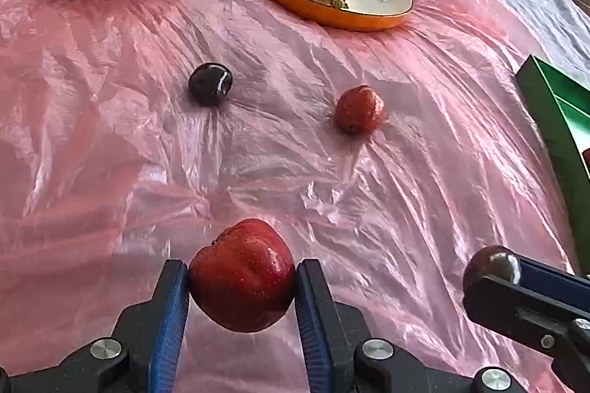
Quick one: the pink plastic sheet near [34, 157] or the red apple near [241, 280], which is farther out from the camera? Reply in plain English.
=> Looks like the pink plastic sheet.
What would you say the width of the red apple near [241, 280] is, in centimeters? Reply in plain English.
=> I'd put it at 3.1 centimetres.
